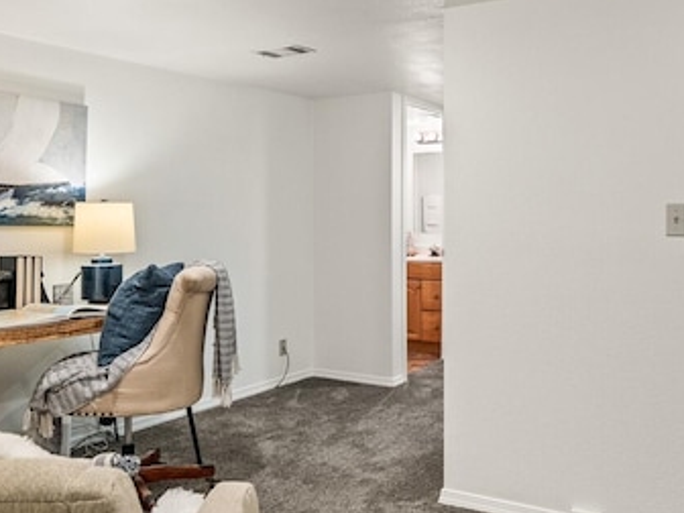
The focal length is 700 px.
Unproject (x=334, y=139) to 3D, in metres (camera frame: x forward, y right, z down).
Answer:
(5.36, -0.04, -0.89)

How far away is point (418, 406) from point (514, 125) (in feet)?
7.68

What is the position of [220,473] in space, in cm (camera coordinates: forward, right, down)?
(356, -55, 103)

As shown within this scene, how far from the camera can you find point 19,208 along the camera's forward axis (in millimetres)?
3778

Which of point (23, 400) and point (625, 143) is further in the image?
point (23, 400)

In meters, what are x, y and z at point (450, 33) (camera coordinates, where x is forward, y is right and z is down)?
(2.97, 0.48, -0.97)

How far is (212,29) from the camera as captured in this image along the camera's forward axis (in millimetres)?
3459

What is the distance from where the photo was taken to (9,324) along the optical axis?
10.5ft

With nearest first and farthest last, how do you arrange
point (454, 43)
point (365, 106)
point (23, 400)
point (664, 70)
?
point (664, 70), point (454, 43), point (23, 400), point (365, 106)

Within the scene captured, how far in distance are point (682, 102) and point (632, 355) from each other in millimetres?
966

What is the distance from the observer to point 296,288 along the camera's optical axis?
5406 mm

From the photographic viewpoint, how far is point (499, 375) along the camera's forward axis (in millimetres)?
2921

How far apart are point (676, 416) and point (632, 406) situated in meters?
0.16

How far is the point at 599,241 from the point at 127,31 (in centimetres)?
246

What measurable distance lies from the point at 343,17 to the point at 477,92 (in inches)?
28.7

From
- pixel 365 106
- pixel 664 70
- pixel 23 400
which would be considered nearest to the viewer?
pixel 664 70

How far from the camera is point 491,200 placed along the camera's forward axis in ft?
9.50

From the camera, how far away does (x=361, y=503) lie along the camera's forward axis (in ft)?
10.1

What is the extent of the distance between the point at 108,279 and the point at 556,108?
8.04 ft

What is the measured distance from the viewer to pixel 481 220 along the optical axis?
2929 mm

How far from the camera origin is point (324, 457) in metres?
3.70

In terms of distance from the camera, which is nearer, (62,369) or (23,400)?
(62,369)

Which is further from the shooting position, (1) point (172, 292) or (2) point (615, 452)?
(1) point (172, 292)
